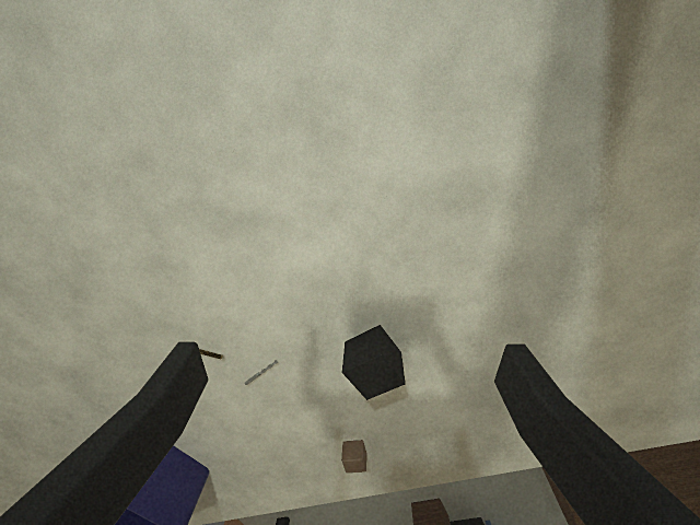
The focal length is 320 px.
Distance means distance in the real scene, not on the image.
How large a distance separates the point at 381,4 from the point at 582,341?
32.7cm

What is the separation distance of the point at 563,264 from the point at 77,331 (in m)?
0.473

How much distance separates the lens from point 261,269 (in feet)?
0.942

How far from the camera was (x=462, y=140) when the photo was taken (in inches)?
9.01

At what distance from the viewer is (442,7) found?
0.638ft

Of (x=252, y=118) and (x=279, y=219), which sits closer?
(x=252, y=118)

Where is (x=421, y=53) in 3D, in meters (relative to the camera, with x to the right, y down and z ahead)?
(0.046, -0.134, 0.206)

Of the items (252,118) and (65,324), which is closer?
(252,118)

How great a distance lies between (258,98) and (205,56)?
41mm

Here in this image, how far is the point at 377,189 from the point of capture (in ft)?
0.815

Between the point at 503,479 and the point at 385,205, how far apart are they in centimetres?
218.7

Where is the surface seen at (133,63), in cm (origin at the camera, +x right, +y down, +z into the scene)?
(-14.6, -13.4, 21.7)

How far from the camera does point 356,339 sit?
0.312 meters

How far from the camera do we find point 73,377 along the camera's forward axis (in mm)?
367

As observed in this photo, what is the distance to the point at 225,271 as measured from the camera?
0.290 metres

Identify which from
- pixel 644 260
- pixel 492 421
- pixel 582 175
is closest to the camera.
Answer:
pixel 582 175

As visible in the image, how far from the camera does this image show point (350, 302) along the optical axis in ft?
0.980
